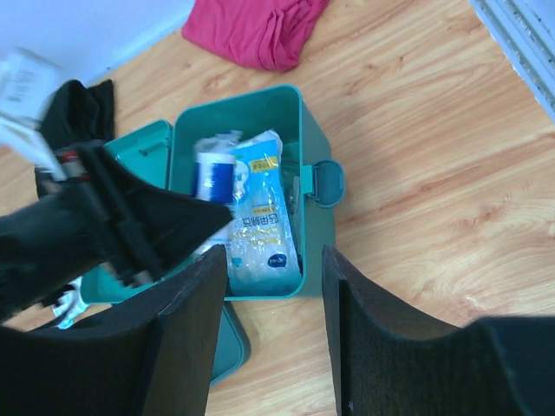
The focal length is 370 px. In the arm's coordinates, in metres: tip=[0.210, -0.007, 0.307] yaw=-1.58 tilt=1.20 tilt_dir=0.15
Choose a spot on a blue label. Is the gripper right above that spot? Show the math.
Blue label: pixel (277, 260)
Where the gripper would land: (382, 298)
Error right in the image ≈ -0.103 m
Error up in the image ≈ 0.039 m
Image right, in the arm's axes = (cos(yaw), sin(yaw)) = (cos(-1.58), sin(-1.58)) = (-0.009, -1.000)
Image up, in the arm's axes = (-sin(yaw), cos(yaw)) = (1.000, -0.009)
Move = error right × image right + error up × image up = -0.103 × (-0.009, -1.000) + 0.039 × (1.000, -0.009) = (0.040, 0.103) m
New position = tip + move = (0.210, -0.007) + (0.040, 0.103) = (0.250, 0.096) m
Distance to move = √(0.040² + 0.103²) = 0.110 m
Lined up (within 0.02 m)? 0.110 ≥ 0.02, so no
